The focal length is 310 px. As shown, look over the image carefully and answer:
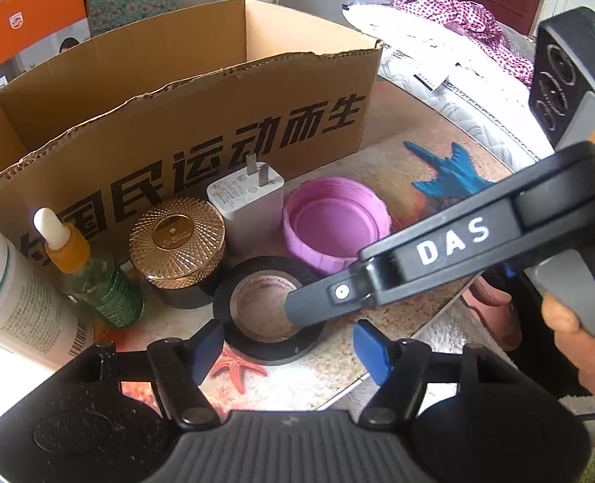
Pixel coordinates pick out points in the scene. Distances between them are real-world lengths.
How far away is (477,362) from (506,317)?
0.762 meters

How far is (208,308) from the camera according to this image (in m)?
0.184

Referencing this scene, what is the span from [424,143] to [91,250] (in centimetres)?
31.6

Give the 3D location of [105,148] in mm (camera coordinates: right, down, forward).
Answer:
(-95, -47, 128)

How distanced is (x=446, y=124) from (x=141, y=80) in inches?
14.49

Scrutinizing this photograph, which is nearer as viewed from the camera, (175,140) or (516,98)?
(175,140)

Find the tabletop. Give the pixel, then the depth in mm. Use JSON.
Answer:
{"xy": [390, 170], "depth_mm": 270}

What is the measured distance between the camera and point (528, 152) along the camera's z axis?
1.231 feet

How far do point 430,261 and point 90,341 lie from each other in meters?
0.192

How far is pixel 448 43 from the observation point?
40.0 centimetres

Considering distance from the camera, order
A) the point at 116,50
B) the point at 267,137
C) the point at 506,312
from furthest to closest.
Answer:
the point at 506,312, the point at 116,50, the point at 267,137

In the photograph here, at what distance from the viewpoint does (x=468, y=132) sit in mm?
464

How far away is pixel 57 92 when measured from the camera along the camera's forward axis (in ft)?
0.738

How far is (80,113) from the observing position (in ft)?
0.857

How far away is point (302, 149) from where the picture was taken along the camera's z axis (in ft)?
0.748

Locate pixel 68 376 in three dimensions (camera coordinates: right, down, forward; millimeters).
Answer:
(-64, 37, 62)

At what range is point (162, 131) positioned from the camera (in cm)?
14.3

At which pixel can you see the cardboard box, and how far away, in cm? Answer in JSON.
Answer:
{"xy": [187, 108], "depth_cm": 14.3}
